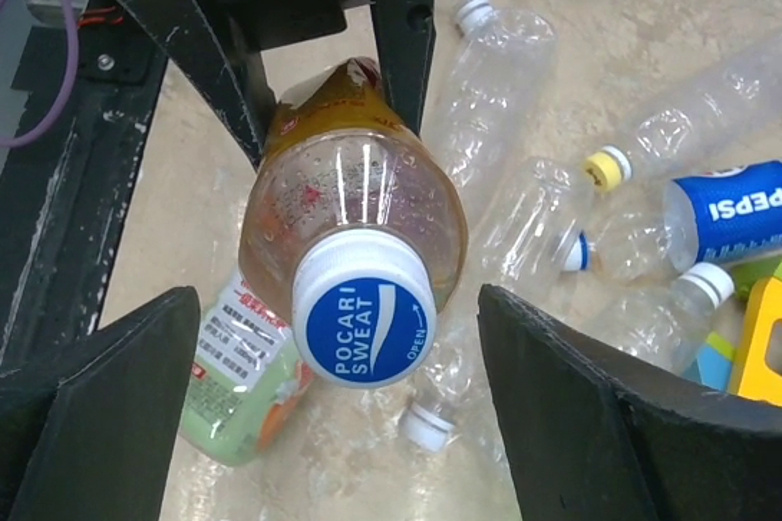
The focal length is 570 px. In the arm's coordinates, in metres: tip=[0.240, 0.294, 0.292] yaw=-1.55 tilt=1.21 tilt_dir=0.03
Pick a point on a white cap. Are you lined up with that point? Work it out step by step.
White cap: at (705, 274)
Where the gripper would land, going straight down: (336, 300)
Gap right in the image ≈ 0.249 m
Gap up in the image ≈ 0.067 m
Image right, in the arm's axes = (cos(yaw), sin(yaw)) = (cos(-1.55), sin(-1.55)) = (0.021, -1.000)
Image up, in the arm's axes = (-sin(yaw), cos(yaw)) = (1.000, 0.021)
Move = gap right × image right + gap up × image up = 0.249 × (0.021, -1.000) + 0.067 × (1.000, 0.021) = (0.072, -0.248) m
Goal = tip + move = (0.240, 0.294) + (0.072, -0.248) = (0.312, 0.046) m
Length of the move = √(0.072² + (-0.248)²) = 0.258 m
Lined up (within 0.02 m)? 0.258 ≥ 0.02, so no
